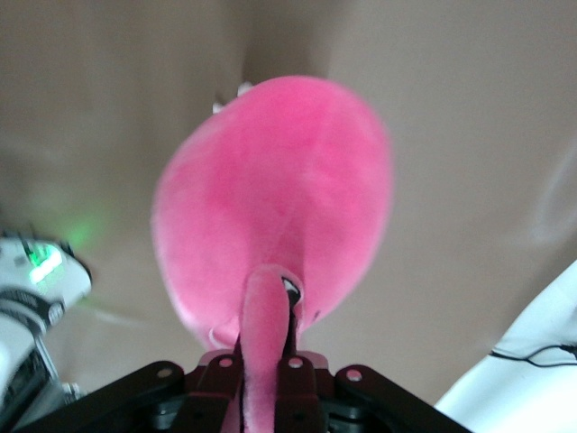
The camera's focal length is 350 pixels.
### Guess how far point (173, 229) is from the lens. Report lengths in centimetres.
Approximately 16.7 cm.

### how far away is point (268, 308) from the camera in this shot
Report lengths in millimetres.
Roughly 131 mm.

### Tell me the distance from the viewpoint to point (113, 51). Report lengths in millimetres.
508 mm.

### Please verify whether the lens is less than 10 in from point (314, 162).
yes

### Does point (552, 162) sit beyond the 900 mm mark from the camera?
no

